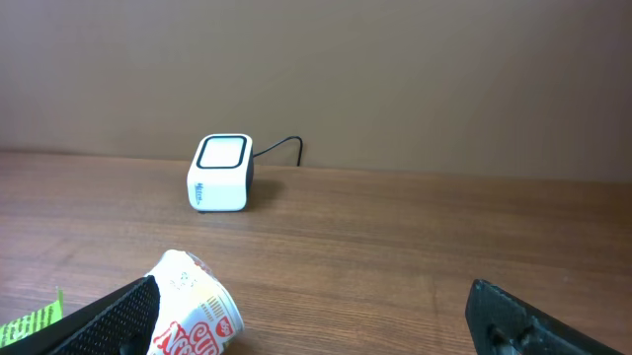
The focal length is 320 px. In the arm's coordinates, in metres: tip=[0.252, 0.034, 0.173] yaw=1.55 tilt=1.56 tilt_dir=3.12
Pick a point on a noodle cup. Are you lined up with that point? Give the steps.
Noodle cup: at (193, 302)
Going straight down, the gripper lands: below the picture
Error right in the picture: about -0.088 m
Error up in the picture: about 0.096 m
Picture right, in the arm's axes = (cos(yaw), sin(yaw)) = (cos(1.55), sin(1.55)) = (0.021, 1.000)
Picture up, in the arm's axes = (-sin(yaw), cos(yaw)) = (-1.000, 0.021)
Move = error right * picture right + error up * picture up = -0.088 * (0.021, 1.000) + 0.096 * (-1.000, 0.021) = (-0.098, -0.086) m
Target = tip + move = (0.252, 0.034) + (-0.098, -0.086) = (0.154, -0.052) m
Length of the move = sqrt((-0.098)^2 + (-0.086)^2) = 0.130 m
Lined up (within 0.02 m)? 0.130 >= 0.02, so no
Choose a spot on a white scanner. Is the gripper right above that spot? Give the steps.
White scanner: at (222, 173)
Going straight down, the gripper lands: below the picture
Error right in the picture: about -0.140 m
Error up in the picture: about 0.363 m
Picture right, in the arm's axes = (cos(yaw), sin(yaw)) = (cos(1.55), sin(1.55)) = (0.021, 1.000)
Picture up, in the arm's axes = (-sin(yaw), cos(yaw)) = (-1.000, 0.021)
Move = error right * picture right + error up * picture up = -0.140 * (0.021, 1.000) + 0.363 * (-1.000, 0.021) = (-0.366, -0.132) m
Target = tip + move = (0.252, 0.034) + (-0.366, -0.132) = (-0.114, -0.098) m
Length of the move = sqrt((-0.366)^2 + (-0.132)^2) = 0.389 m
Lined up (within 0.02 m)? 0.389 >= 0.02, so no
